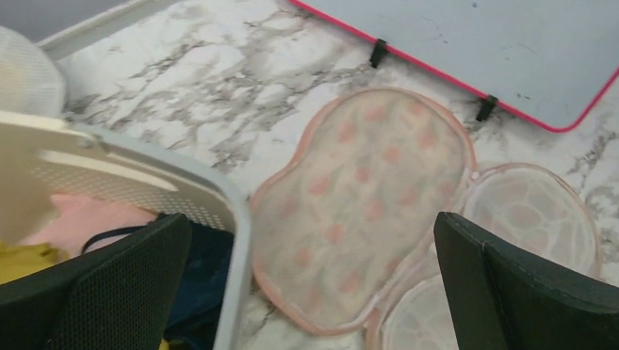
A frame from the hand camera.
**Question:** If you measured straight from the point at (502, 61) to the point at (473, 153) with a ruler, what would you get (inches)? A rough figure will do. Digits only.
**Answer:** 5

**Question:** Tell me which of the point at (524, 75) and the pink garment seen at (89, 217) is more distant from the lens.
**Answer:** point at (524, 75)

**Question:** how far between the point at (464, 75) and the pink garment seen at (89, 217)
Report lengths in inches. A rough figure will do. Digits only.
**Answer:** 18

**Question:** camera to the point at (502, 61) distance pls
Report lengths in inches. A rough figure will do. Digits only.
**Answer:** 18

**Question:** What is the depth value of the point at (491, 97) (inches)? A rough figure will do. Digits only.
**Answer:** 19

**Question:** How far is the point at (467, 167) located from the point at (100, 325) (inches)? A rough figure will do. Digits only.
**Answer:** 18

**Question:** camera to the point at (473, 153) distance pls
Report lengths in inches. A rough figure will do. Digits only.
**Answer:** 19

